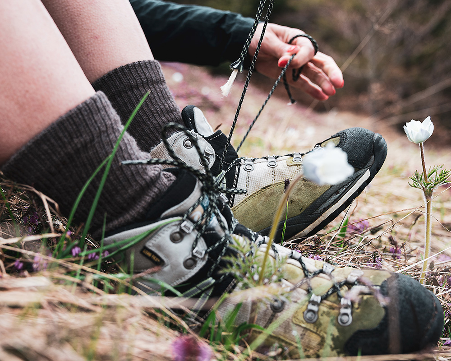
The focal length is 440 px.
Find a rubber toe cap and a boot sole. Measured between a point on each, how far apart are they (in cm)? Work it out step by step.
Rubber toe cap: pixel (402, 320), depth: about 32.5 cm
Boot sole: pixel (333, 211), depth: about 46.9 cm
Gap in the image plane: about 7.2 cm
Depth gap = 46.9 - 32.5 = 14.4 cm
Total distance = sqrt(gap in the image plane^2 + depth gap^2) = sqrt(7.2^2 + 14.4^2) = 16.1 cm
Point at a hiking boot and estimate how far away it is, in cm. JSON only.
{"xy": [283, 299], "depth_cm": 33.1}
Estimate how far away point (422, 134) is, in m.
0.399
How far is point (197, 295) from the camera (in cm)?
35.3
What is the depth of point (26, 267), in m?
0.338
